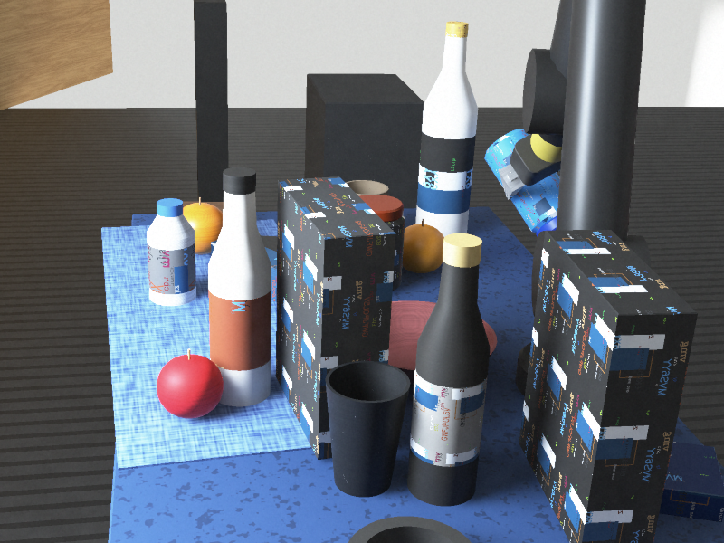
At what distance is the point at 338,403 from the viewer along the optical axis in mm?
811

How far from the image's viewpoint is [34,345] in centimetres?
287.4

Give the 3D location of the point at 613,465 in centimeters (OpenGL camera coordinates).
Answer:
(19.0, -14.7, -75.0)

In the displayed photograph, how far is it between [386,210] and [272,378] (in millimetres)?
278

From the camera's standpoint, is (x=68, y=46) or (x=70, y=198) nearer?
(x=70, y=198)

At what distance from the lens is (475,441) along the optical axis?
0.828 meters

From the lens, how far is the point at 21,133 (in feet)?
16.112

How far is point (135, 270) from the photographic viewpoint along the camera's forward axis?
4.169 feet

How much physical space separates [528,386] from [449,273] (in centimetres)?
18.4

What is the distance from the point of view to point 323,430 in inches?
34.71

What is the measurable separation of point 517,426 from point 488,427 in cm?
2.9

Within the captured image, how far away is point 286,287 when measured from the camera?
3.117ft

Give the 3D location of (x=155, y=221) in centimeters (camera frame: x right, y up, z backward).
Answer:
(-24.1, 5.9, -115.6)

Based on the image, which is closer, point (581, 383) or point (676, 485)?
point (581, 383)

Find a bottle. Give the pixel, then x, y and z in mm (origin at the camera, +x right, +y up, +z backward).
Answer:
(241,296), at (-113, -23, -926)

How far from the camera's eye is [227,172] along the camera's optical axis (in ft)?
2.975

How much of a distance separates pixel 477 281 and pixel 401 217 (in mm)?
442

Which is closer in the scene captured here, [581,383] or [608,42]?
[581,383]
